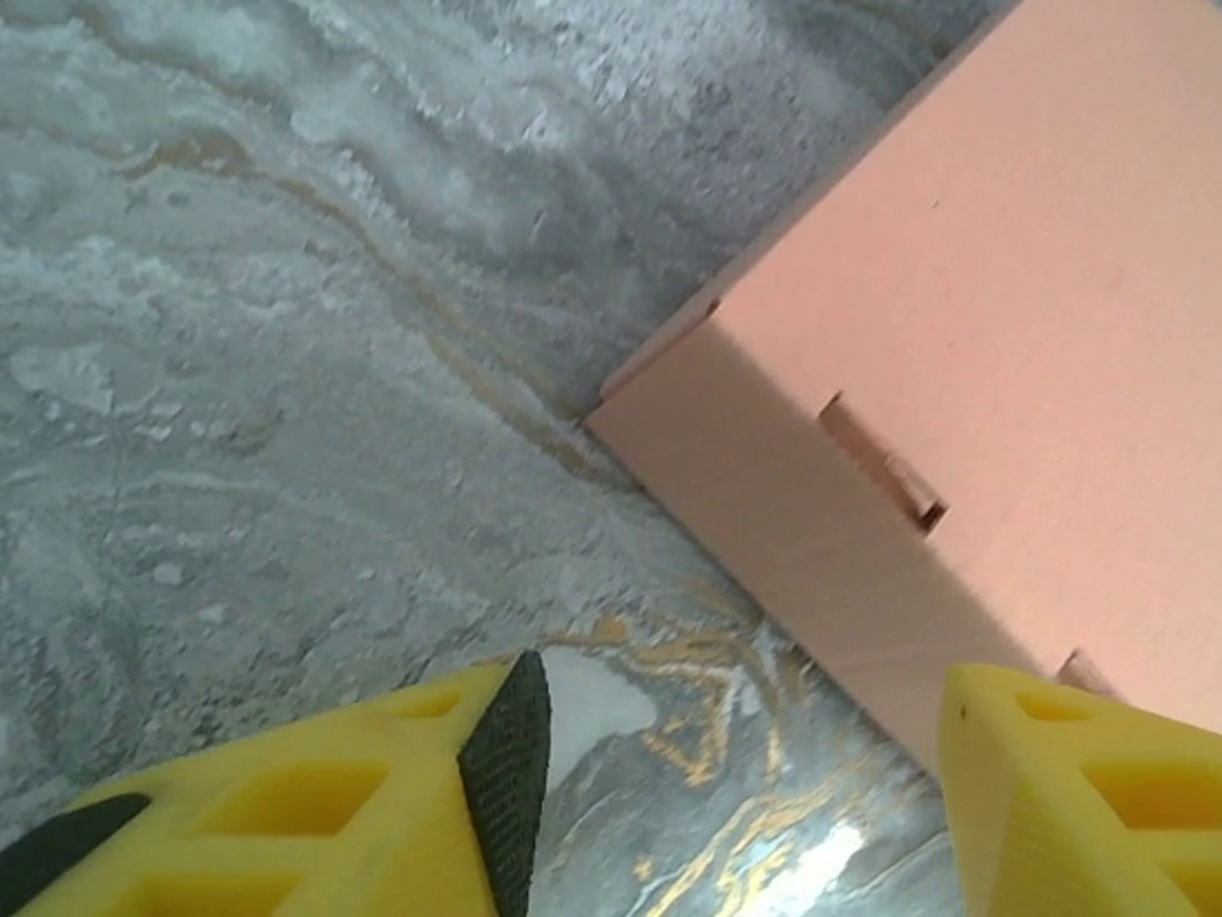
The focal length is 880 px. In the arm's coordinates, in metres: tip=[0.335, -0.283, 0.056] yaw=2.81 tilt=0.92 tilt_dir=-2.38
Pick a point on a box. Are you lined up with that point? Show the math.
Box: pixel (1022, 404)
Going straight down, the gripper lands at: (595, 706)
Offset right in the image ≈ 0.040 m
Offset up in the image ≈ 0.039 m
Image right, in the arm's axes = (cos(yaw), sin(yaw)) = (cos(2.81), sin(2.81)) = (-0.946, 0.326)
Image up, in the arm's axes = (-sin(yaw), cos(yaw)) = (-0.326, -0.946)
Move = offset right · image right + offset up · image up = 0.040 · (-0.946, 0.326) + 0.039 · (-0.326, -0.946) = (-0.051, -0.024) m
New position = tip + move = (0.335, -0.283) + (-0.051, -0.024) = (0.284, -0.307) m
Length of the move = √((-0.051)² + (-0.024)²) = 0.056 m
Lined up (within 0.02 m)? 0.056 ≥ 0.02, so no
